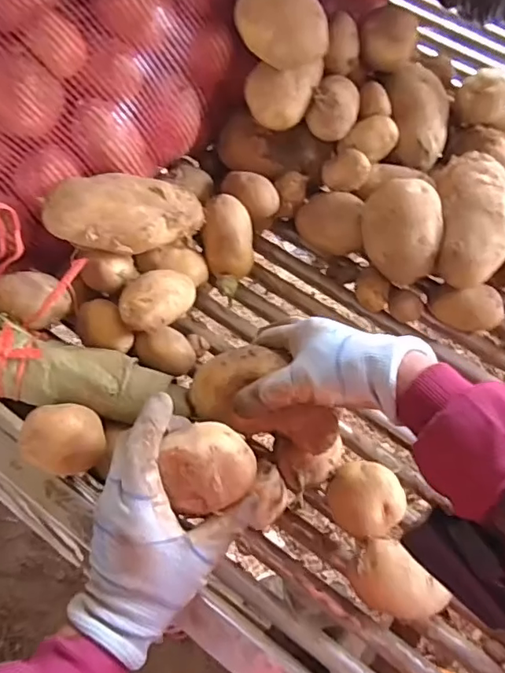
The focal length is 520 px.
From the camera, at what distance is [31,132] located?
42.9 centimetres

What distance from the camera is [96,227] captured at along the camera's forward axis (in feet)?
1.393

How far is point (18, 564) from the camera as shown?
1.190 meters

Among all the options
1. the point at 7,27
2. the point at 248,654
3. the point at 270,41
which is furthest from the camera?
the point at 270,41

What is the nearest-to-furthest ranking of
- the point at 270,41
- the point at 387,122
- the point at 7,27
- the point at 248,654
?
the point at 248,654 → the point at 7,27 → the point at 270,41 → the point at 387,122

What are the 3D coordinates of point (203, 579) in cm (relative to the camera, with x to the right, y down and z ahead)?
(-3.1, 15.6, 33.4)

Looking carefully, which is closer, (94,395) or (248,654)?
(248,654)

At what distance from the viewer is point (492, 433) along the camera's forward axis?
28.5 centimetres

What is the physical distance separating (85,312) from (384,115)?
1.178ft

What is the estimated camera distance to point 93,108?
433 millimetres

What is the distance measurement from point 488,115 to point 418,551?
45.0cm

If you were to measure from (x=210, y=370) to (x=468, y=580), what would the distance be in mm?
229

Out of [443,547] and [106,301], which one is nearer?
[443,547]

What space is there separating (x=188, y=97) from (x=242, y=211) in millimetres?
116

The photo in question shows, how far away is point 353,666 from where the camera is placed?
402 millimetres

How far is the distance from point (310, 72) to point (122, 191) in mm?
218

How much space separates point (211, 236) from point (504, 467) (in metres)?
0.329

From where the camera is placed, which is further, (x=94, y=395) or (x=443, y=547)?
(x=94, y=395)

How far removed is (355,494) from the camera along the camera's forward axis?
410 mm

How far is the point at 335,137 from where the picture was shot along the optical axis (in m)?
0.517

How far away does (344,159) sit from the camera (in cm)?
50.9

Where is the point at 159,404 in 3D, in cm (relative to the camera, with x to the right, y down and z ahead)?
(-6.1, 4.5, 34.4)

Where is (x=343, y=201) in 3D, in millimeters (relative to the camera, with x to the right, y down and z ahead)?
(89, -132, 509)
